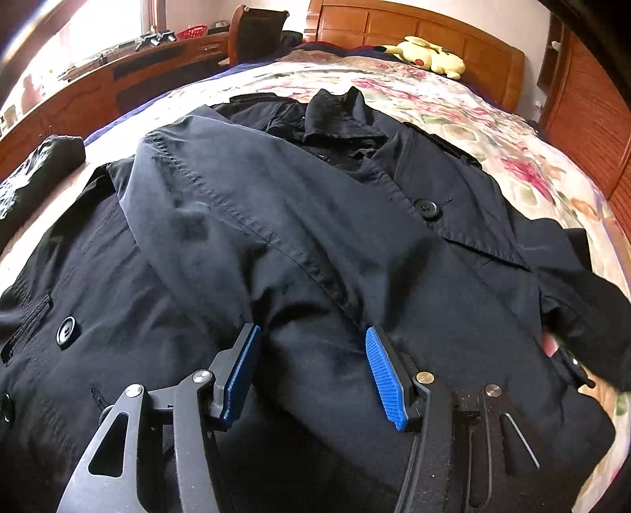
What's the distance to the spot at pixel x=161, y=211 from the camera position? Measure in inches.
Answer: about 4.5 inches
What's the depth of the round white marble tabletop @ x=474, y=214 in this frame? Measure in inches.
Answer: round white marble tabletop not visible
Okay, the spot at pixel x=437, y=387 versus the spot at pixel x=158, y=248: which one's closer to the camera?
Answer: the spot at pixel x=437, y=387
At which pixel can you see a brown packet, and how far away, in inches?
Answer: brown packet not found
Need depth of the folded sleeve @ x=245, y=205 from the camera. Measure in inches.
Answer: about 4.7 inches
